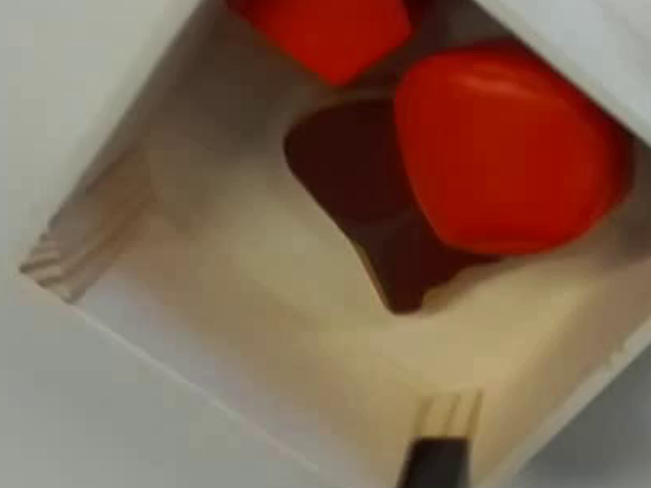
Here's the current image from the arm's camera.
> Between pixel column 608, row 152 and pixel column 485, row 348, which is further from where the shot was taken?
pixel column 485, row 348
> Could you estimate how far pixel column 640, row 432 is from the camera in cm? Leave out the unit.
35.3
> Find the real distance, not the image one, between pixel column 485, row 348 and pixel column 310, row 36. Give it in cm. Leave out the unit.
11.1
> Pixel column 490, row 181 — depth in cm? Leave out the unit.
28.6
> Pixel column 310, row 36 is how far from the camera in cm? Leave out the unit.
29.0
